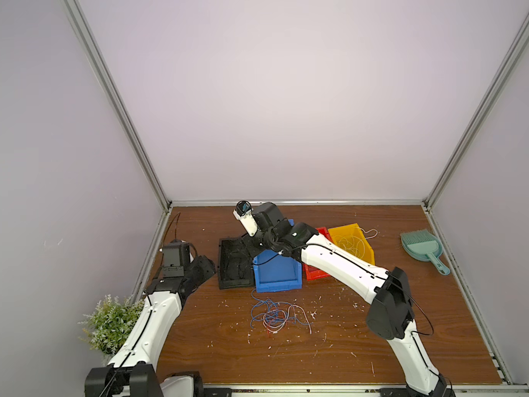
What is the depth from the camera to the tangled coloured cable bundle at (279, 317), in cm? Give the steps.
Actual size ≈ 10.2 cm
Edges: (274, 332), (284, 302)
Size in pixels = √((284 - 274)² + (332 - 302)²) = 32 px
Focal length ≈ 280 px
Distance = focal length × actual size / size in pixels = 280 × 10.2 / 32 = 89.2 cm
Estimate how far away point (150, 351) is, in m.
0.455
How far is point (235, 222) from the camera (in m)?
0.779
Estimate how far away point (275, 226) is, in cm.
65.7
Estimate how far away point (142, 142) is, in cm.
104.2
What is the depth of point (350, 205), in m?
1.237
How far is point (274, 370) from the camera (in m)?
0.813
